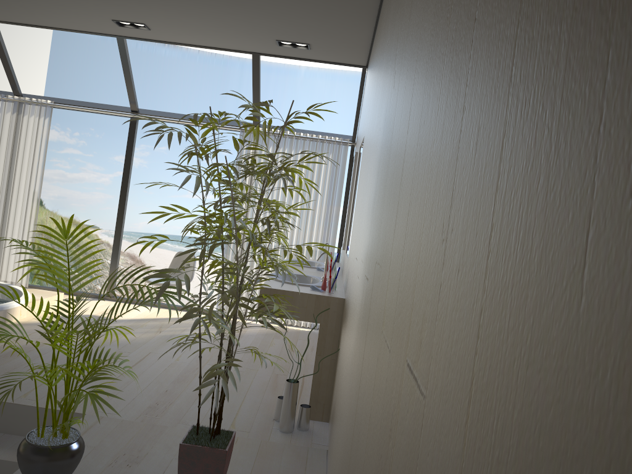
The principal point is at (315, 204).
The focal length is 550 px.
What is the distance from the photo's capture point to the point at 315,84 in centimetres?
1632

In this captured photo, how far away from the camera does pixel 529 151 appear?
0.41 metres

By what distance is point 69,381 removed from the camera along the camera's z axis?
2.28m

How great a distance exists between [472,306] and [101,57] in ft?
53.8

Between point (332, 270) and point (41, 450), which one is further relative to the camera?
point (332, 270)

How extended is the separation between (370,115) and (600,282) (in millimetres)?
3088

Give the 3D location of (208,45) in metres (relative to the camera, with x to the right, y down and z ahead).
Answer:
(-1.05, -1.56, 5.37)

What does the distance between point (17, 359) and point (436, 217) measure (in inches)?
154

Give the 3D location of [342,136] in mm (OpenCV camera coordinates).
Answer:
(296, -752, 6032)

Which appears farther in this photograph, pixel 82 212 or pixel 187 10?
pixel 82 212

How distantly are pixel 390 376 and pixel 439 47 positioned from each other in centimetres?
58

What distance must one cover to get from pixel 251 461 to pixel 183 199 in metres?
13.9

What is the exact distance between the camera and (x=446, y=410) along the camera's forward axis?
548mm

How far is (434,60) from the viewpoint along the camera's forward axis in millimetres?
951

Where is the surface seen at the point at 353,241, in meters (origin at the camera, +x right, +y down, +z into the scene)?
(0.22, 0.23, 3.29)

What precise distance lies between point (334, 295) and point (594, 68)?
3.22 metres

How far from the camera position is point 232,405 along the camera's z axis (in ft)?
11.3

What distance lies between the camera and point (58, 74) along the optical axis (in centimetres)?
1454

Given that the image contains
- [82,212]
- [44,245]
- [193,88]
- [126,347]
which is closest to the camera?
[44,245]

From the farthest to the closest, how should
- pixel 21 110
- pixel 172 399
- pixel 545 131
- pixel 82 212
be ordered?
pixel 82 212, pixel 21 110, pixel 172 399, pixel 545 131

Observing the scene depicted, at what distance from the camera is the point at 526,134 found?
42 centimetres

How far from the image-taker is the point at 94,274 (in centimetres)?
1537

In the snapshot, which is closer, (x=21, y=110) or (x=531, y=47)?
(x=531, y=47)
